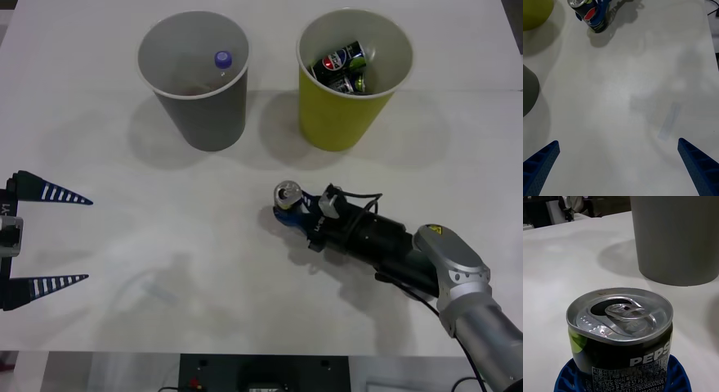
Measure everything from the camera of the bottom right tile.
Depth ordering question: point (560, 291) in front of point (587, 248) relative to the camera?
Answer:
Yes.
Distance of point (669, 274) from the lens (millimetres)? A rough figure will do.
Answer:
290
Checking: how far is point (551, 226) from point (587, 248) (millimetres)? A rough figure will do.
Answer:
362
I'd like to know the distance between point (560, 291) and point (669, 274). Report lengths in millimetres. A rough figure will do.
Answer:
187
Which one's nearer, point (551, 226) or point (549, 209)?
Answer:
point (551, 226)
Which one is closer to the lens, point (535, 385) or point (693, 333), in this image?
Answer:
point (535, 385)
